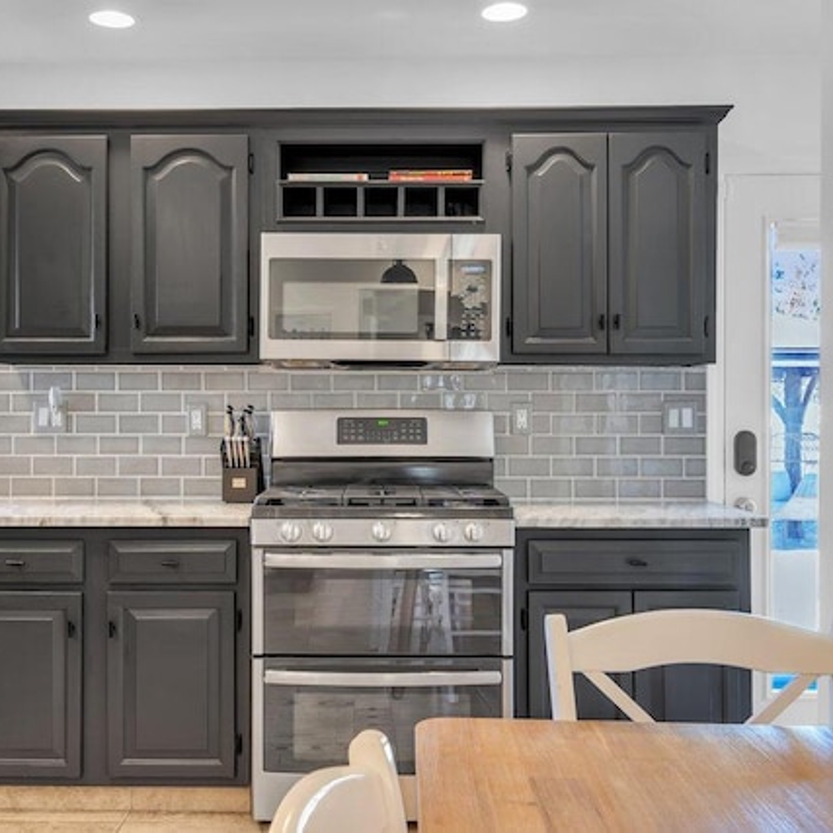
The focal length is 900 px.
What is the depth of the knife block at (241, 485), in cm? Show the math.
Edge pixels: (221, 485), (262, 485)
Real span: about 14.5 cm
Span in pixels = 262 - 221 = 41 px
Distance = focal length * real span / span in pixels = 900 * 14.5 / 41 = 318.3 cm
